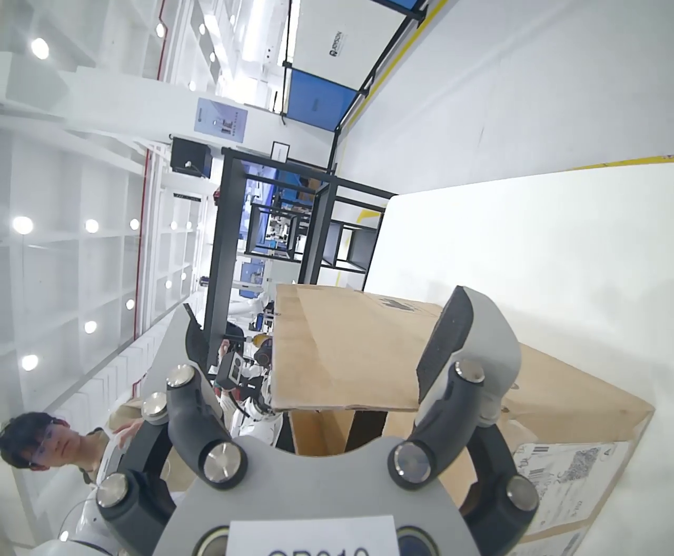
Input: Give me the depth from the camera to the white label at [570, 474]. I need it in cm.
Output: 15 centimeters
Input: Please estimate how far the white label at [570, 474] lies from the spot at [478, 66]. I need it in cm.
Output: 188 centimeters
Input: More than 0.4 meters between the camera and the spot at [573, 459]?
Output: no
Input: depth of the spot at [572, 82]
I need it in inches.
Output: 33 inches
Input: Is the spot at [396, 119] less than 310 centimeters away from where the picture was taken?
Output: yes
